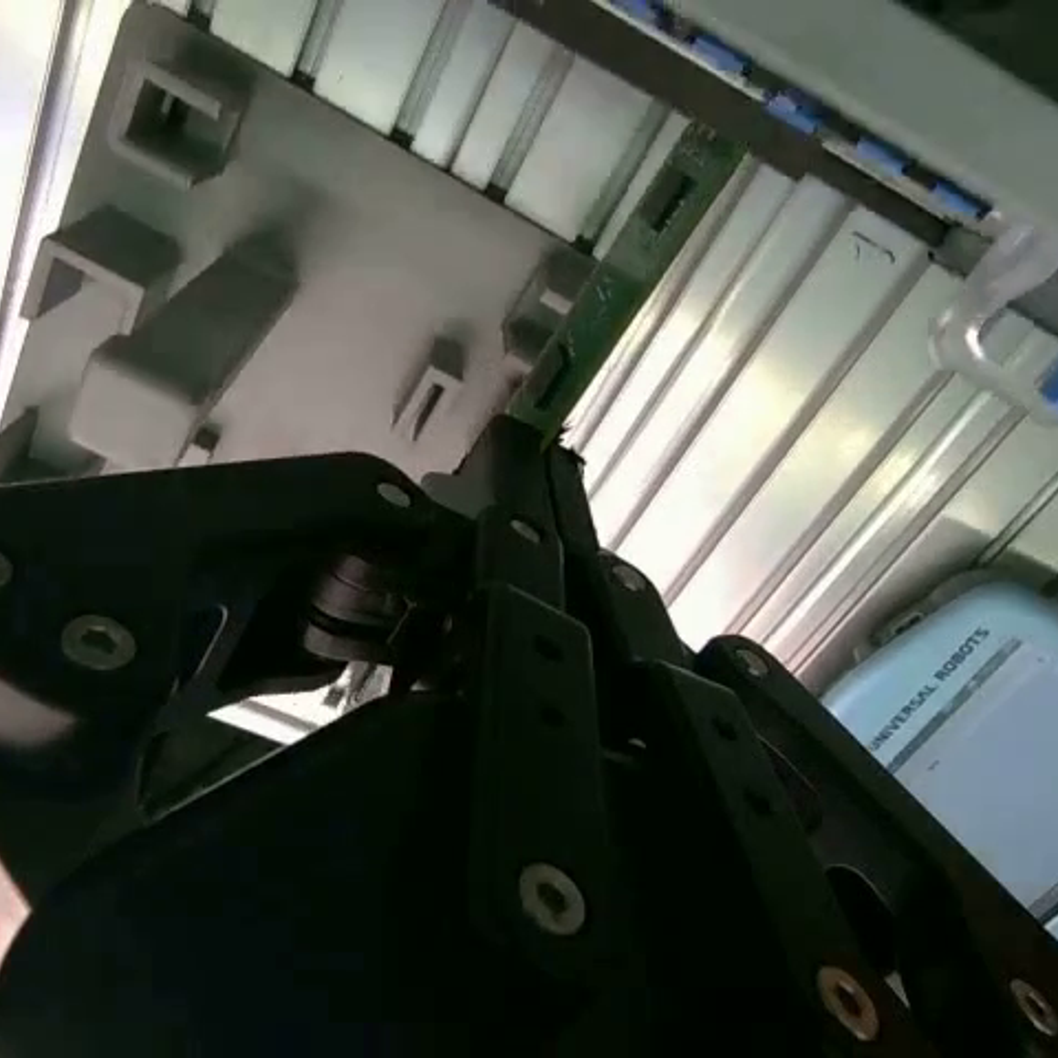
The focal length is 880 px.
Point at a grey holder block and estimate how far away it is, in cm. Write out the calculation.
Location: (177, 111)
Edge pixels: (117, 101), (235, 138)
Apparent span = √((235 − 117)² + (138 − 101)²) = 124 px
Physical span ≈ 4.3 cm
Depth = focal length × physical span / apparent span = 880 × 4.3 / 124 = 30.5 cm
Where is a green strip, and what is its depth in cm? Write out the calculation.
Location: (702, 164)
Edge pixels: (532, 422), (719, 136)
Apparent span = √((719 − 532)² + (422 − 136)²) = 342 px
Physical span ≈ 6.0 cm
Depth = focal length × physical span / apparent span = 880 × 6.0 / 342 = 15.4 cm
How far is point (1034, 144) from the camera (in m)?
0.159
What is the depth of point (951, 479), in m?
0.386
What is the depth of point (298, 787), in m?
0.071
